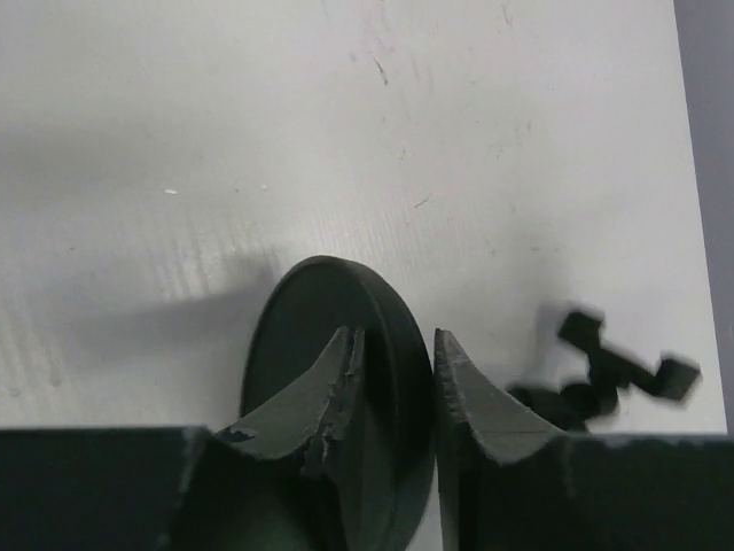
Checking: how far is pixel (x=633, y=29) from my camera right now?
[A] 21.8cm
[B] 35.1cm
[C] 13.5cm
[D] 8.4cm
B
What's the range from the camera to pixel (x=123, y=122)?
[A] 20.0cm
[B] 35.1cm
A
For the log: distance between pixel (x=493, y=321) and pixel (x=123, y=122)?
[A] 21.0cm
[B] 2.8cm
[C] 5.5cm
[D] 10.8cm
A
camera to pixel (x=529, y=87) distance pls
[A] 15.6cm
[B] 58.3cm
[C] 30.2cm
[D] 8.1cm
C
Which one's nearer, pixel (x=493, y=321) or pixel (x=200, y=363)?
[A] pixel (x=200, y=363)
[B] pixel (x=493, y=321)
A
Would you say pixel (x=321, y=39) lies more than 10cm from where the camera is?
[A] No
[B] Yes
B
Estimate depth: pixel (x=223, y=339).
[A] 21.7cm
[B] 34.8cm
A
